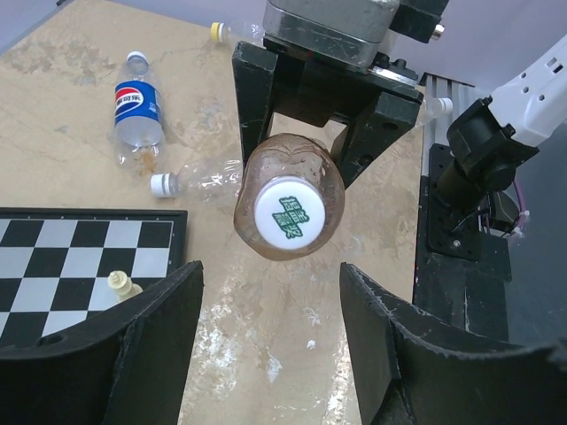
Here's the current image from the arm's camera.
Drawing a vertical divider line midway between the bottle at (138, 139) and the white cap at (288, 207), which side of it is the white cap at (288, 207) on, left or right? Right
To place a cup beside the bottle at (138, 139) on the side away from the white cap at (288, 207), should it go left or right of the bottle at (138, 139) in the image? Left
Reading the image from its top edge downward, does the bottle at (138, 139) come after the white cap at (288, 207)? No
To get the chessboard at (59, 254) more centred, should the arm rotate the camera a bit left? Yes
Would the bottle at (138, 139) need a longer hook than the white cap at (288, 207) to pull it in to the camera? Yes
